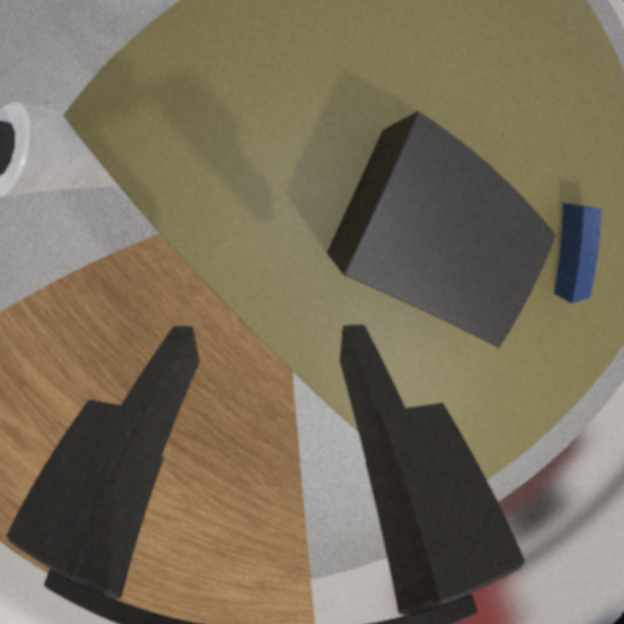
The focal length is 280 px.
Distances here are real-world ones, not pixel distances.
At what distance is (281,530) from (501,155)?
75.3 cm

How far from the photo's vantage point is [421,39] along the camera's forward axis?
0.135 meters

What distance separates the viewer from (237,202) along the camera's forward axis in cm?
17.9

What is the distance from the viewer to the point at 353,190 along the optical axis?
0.184 m

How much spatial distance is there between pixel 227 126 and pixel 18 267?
174.9 cm

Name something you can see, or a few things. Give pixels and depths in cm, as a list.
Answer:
- block [577,252]: 19.7 cm
- box [442,231]: 14.3 cm

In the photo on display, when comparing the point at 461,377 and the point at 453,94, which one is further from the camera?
the point at 461,377

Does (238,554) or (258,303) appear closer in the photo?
(258,303)

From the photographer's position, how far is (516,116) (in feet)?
0.538

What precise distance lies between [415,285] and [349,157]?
0.100m

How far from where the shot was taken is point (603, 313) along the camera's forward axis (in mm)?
279

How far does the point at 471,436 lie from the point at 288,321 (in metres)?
0.311

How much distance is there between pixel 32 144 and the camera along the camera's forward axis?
0.116 meters

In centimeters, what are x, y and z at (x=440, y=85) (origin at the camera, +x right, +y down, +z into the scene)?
(10.5, -17.6, 15.3)

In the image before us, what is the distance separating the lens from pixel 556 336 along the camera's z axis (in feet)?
0.898

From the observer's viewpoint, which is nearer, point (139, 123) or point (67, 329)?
point (139, 123)

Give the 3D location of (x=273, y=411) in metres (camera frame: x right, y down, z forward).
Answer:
(-0.122, 0.322, 0.861)

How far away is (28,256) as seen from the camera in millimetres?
916
